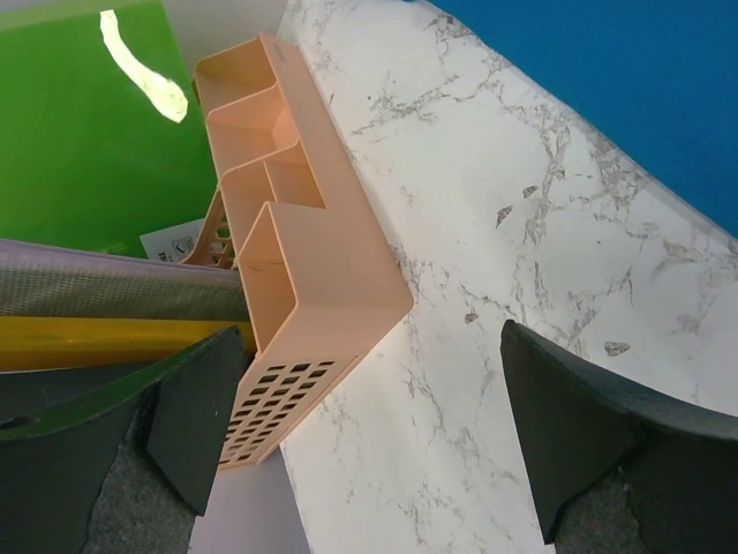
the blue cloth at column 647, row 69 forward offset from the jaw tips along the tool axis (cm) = 10.8
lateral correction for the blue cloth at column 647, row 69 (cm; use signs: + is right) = 11.7
